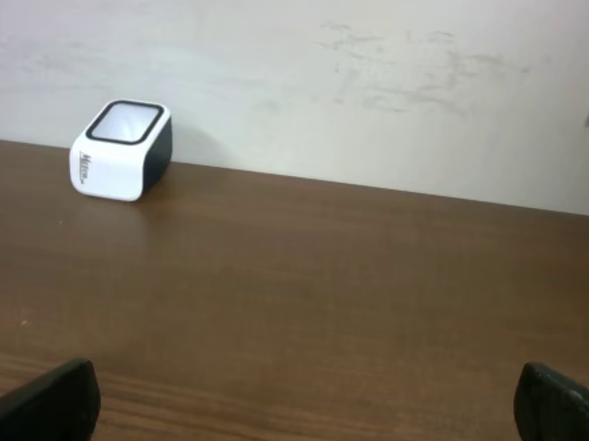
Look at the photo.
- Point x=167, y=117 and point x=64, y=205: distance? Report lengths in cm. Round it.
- 16cm
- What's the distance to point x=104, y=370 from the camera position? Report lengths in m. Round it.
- 0.30m
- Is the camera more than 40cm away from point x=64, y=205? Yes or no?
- yes
